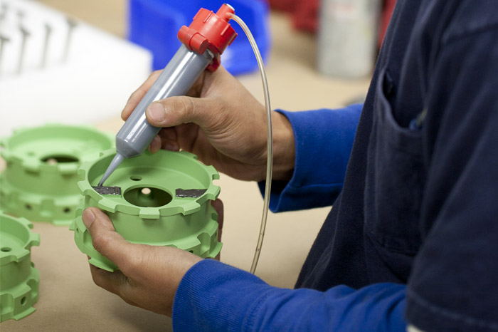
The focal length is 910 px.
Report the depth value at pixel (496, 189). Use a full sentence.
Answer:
The z-distance from the camera to pixel (496, 189) is 21.8 inches.
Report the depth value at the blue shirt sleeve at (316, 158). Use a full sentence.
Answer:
The z-distance from the camera to the blue shirt sleeve at (316, 158) is 35.2 inches.
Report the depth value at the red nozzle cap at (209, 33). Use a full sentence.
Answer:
The z-distance from the camera to the red nozzle cap at (209, 33) is 31.2 inches.
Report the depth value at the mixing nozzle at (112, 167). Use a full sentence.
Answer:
The z-distance from the camera to the mixing nozzle at (112, 167) is 31.0 inches.
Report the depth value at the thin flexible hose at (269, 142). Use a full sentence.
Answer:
The z-distance from the camera to the thin flexible hose at (269, 142) is 32.6 inches.
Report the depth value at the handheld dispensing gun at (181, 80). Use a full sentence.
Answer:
The z-distance from the camera to the handheld dispensing gun at (181, 80) is 31.6 inches.
